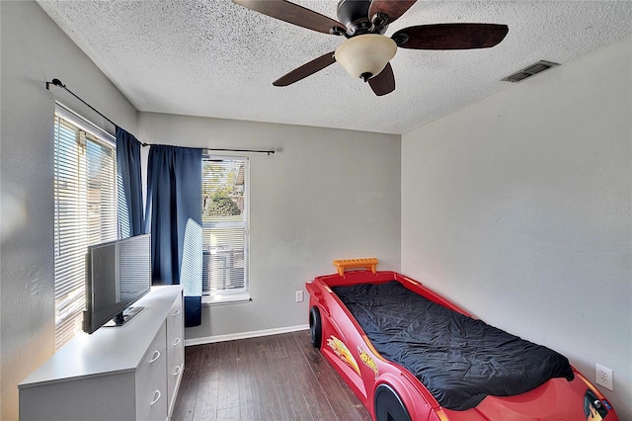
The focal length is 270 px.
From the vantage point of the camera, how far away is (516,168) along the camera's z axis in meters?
2.18

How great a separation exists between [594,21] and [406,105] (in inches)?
52.2

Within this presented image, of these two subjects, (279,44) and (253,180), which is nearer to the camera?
(279,44)

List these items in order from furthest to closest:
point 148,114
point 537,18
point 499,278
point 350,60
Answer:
point 148,114 > point 499,278 > point 537,18 > point 350,60

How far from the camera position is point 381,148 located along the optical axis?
140 inches

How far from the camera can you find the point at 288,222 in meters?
3.20

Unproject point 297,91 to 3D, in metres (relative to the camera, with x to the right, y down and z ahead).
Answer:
(-0.15, -1.00, 2.31)

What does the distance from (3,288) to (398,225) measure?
136 inches

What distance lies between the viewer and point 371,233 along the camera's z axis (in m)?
3.51

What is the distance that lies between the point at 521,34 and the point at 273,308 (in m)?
3.13

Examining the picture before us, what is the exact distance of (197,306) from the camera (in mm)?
2820

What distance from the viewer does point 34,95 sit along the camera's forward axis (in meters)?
1.31

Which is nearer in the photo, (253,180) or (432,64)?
(432,64)

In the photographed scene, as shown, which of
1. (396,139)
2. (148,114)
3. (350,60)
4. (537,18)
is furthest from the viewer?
(396,139)

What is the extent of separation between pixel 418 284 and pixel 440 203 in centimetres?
93

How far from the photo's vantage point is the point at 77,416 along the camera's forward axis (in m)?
1.14

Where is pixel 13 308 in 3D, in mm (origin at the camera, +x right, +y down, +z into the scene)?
(-1280, 415, 1162)

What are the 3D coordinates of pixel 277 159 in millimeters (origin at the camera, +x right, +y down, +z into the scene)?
(-436, -583, 3150)

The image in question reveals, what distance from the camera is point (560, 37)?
157cm

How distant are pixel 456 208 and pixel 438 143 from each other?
0.74m

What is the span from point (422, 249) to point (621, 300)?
1.75 metres

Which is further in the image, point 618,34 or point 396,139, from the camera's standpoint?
point 396,139

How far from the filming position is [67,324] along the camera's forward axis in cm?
160
